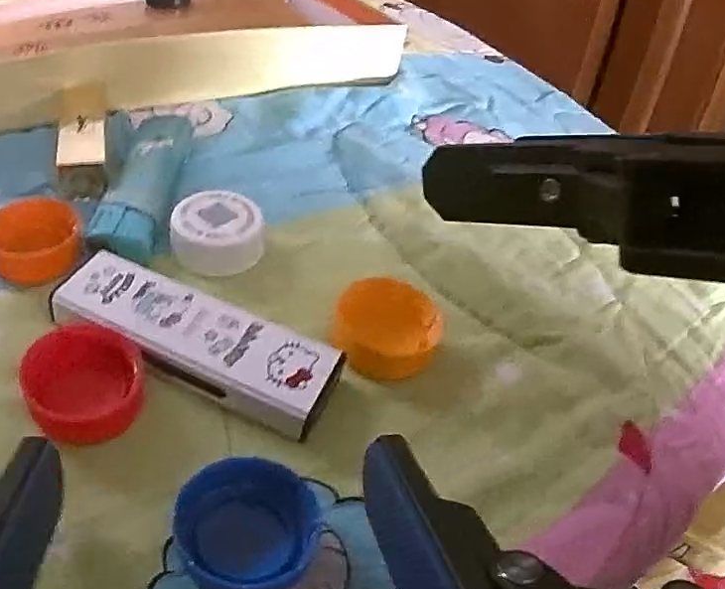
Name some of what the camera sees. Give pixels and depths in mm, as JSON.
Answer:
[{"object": "shallow tray", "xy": [103, 92], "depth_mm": 224}, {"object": "white cap", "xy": [217, 231], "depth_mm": 178}, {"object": "gold box", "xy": [83, 139], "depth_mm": 196}, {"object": "red cap", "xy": [83, 382], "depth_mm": 137}, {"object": "blue bottle cap", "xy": [247, 526], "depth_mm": 126}, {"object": "white cartoon box", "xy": [198, 343], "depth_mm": 148}]

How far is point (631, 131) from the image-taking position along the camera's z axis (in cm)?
65.0

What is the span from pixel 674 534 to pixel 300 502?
114 mm

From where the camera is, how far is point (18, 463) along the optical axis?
9.0cm

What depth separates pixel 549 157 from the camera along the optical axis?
0.128m

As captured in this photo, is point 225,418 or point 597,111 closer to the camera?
point 225,418

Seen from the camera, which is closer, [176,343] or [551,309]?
[176,343]

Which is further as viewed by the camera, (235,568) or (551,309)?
(551,309)

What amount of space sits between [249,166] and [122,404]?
0.125 metres

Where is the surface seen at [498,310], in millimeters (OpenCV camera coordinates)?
(45, 5, 199)

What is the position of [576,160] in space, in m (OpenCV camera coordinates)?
(0.046, -0.027, 0.122)

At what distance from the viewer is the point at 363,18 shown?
12.93 inches

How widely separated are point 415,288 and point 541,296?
4.7 centimetres

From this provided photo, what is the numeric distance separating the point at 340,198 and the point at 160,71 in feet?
0.330

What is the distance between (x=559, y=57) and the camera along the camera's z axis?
0.659m

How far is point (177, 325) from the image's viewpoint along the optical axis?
0.494 feet

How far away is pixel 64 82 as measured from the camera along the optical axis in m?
0.218

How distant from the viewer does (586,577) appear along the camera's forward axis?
13.5cm
